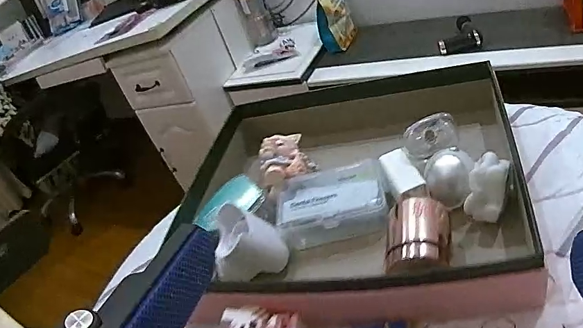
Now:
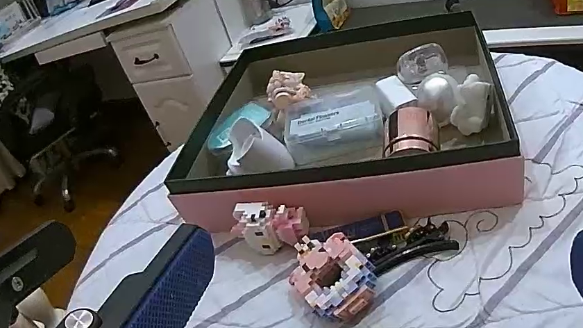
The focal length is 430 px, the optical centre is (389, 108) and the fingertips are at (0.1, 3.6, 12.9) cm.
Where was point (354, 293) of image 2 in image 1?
out of view
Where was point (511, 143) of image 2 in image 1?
[533, 256]
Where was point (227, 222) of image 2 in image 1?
[217, 321]
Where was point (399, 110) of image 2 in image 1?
[405, 201]
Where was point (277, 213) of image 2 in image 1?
[269, 325]
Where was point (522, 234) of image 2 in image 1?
out of view
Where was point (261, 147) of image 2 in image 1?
[249, 243]
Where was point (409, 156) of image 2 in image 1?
[415, 272]
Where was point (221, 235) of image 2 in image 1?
out of view
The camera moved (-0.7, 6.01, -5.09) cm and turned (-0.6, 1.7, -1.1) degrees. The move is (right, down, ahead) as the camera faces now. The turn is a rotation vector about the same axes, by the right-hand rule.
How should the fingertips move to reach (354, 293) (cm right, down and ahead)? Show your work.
Match in image 1: out of view, so can't triangulate
Depth ≈ 24.5 cm
Right of the camera ≈ -2.2 cm
Down from the camera ≈ 11.3 cm
From the fingertips = (right, down, depth) − fingertips = (-2.2, 11.3, 24.5) − (0.1, 3.6, 12.9) = (-2.3, 7.7, 11.6) cm
If I closed now, would that point be between the fingertips? no
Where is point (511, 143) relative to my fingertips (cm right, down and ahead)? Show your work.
Match in image 1: (533, 256)
Lens distortion: too large to triangulate
Depth ≈ 27.7 cm
Right of the camera ≈ 8.1 cm
Down from the camera ≈ 2.3 cm
From the fingertips = (right, down, depth) − fingertips = (8.1, 2.3, 27.7) − (0.1, 3.6, 12.9) = (8.0, -1.3, 14.8) cm
If I closed now, would that point be between the fingertips? no
